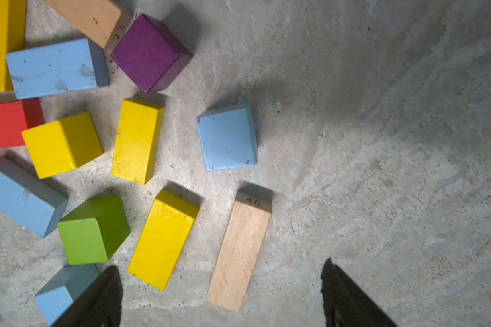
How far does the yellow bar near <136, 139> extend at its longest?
0.052 m
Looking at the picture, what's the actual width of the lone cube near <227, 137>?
0.031 m
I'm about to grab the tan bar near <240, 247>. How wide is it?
0.025 m
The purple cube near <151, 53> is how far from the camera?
0.147 m
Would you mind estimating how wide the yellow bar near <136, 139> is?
0.028 m
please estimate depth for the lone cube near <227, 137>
0.149 m
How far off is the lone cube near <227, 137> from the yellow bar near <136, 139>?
0.063 m
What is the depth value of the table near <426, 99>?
0.157 m
